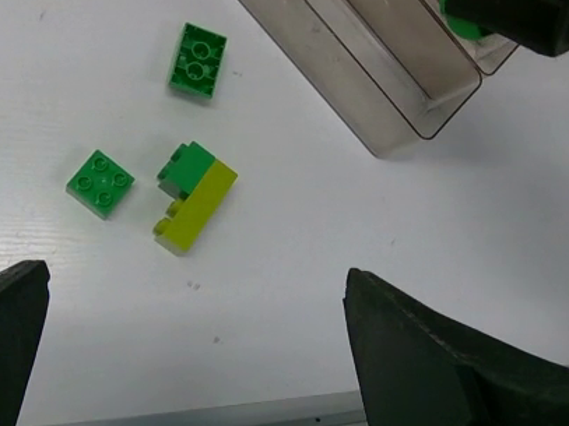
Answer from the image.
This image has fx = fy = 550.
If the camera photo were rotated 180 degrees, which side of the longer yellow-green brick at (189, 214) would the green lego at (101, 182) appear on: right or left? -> Right
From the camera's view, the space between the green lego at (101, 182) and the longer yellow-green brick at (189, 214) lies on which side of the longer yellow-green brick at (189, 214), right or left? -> Left
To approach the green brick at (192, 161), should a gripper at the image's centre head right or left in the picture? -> Left
